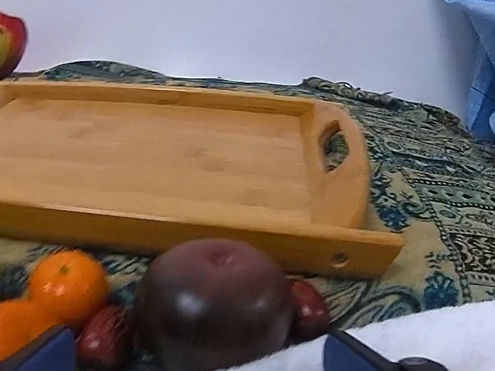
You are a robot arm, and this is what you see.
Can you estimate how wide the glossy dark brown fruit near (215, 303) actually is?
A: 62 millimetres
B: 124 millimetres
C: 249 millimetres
A
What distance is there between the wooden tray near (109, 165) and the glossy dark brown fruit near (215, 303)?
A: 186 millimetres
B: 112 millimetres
A
